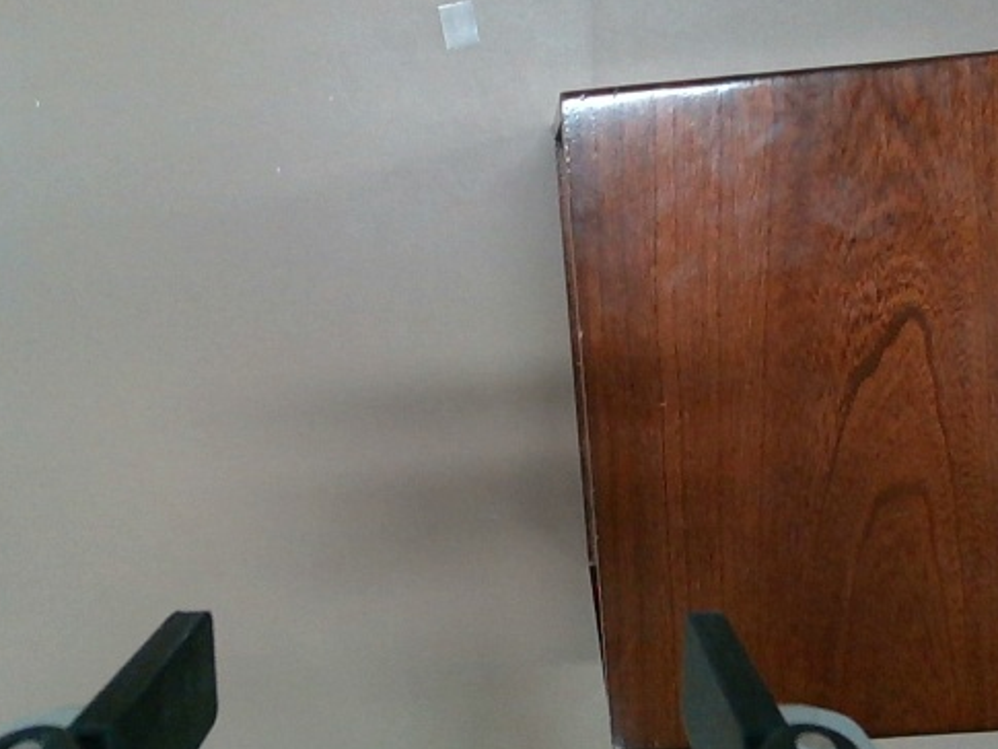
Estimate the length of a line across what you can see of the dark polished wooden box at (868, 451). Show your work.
True size ~ 34.0 cm
Opposite edges: (842, 68), (888, 733)
Apparent size = sqrt((888 - 842)**2 + (733 - 68)**2) = 667 px
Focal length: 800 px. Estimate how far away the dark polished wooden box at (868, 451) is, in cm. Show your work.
Depth = focal length * true size / apparent size = 800 * 34.0 / 667 = 40.8 cm
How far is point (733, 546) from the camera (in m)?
0.399
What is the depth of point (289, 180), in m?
0.581
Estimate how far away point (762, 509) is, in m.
0.396
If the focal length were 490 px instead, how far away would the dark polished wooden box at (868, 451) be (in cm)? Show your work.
Depth = focal length * true size / apparent size = 490 * 34.0 / 667 = 25.0 cm
